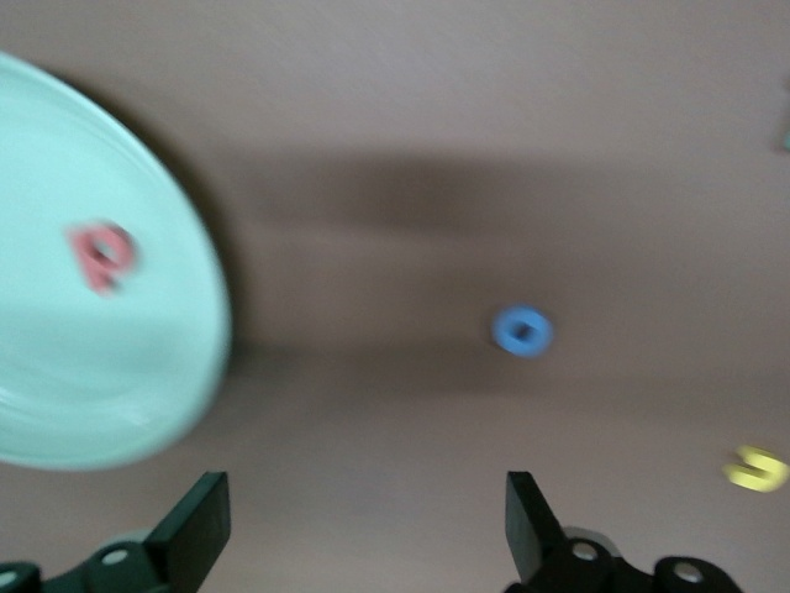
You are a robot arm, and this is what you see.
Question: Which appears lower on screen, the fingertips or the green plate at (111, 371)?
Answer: The fingertips are lower in the picture.

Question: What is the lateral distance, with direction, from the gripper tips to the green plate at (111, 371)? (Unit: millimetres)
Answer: My estimate is 140 millimetres left.

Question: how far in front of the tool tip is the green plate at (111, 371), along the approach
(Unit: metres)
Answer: 0.086 metres more.

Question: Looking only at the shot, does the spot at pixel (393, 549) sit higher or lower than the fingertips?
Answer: The spot at pixel (393, 549) is lower in the shot.

